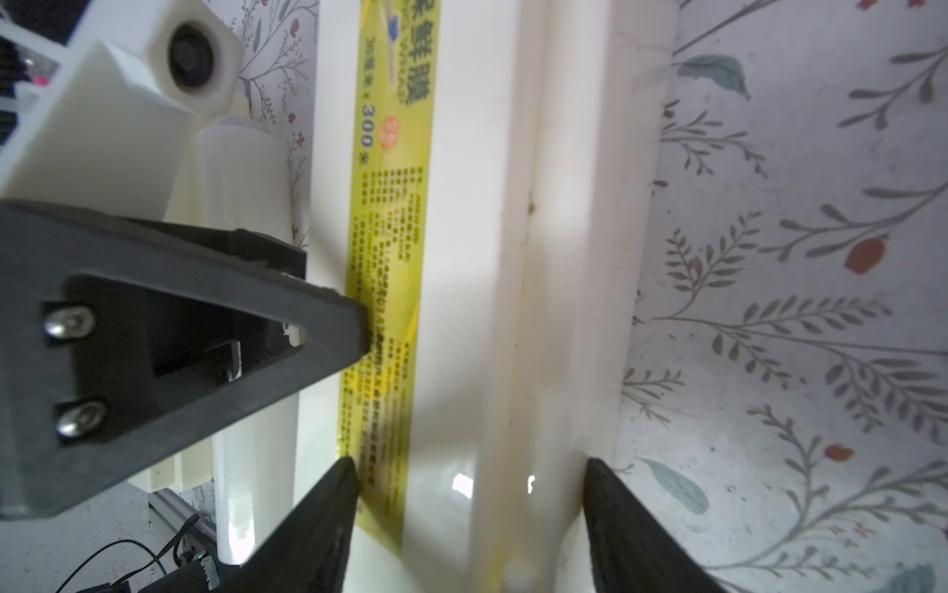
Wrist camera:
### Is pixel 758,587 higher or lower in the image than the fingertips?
lower

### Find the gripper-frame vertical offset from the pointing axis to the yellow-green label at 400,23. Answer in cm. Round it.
up 11 cm

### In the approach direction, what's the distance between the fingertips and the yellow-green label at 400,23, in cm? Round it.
around 4 cm

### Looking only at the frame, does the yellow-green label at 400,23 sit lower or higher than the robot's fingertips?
higher

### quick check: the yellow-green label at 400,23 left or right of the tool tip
left

